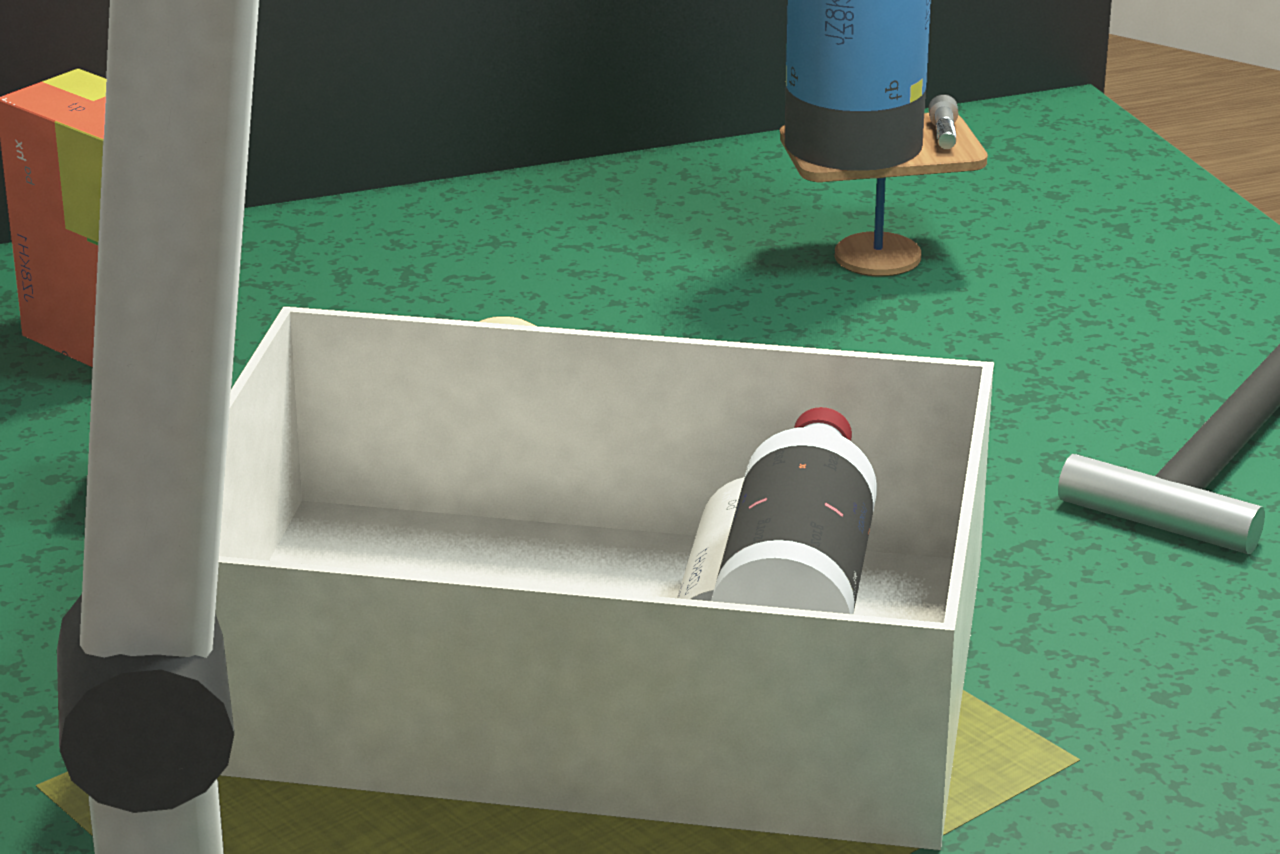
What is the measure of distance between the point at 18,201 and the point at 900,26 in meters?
0.544

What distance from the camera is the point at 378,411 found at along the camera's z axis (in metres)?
1.589

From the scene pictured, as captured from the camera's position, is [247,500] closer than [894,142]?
Yes

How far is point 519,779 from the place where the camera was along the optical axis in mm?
1372

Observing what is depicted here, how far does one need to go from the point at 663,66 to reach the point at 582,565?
1.896 feet

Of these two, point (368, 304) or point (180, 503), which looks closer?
point (180, 503)

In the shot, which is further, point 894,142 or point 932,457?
point 894,142

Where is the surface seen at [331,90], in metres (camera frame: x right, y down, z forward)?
(-0.206, -0.225, 1.960)

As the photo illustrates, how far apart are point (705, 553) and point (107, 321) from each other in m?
0.490

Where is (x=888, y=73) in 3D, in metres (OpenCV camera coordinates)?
(0.153, -0.217, 1.798)

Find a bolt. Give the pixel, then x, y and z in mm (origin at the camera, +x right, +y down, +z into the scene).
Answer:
(944,119), at (193, -195, 1859)

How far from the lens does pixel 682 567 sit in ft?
5.127

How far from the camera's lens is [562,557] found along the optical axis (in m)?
1.572

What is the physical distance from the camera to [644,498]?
1.586 meters

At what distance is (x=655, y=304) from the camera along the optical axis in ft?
6.065

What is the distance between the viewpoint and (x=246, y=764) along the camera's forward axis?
1.395 metres

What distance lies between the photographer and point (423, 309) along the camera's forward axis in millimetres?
1842

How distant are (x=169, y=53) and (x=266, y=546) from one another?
61.3 cm
